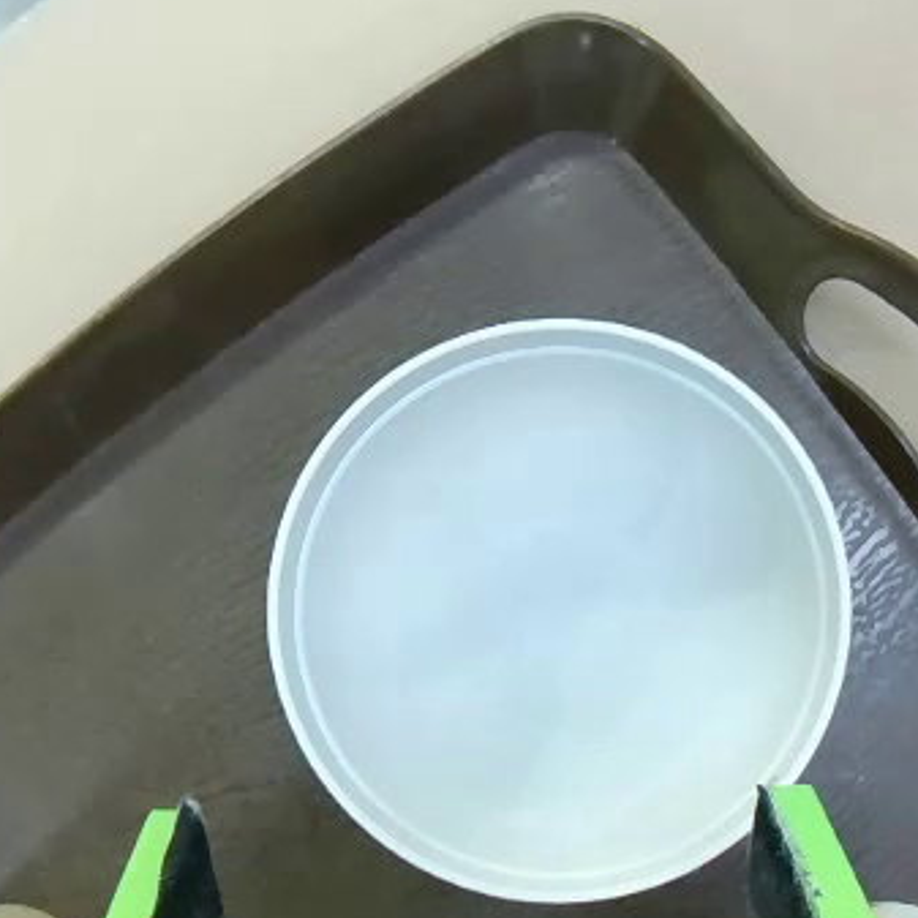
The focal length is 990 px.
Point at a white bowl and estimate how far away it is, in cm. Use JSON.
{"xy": [562, 576], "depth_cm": 23.1}
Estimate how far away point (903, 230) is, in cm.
25.4
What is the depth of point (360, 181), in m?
0.24
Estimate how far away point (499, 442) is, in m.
0.22
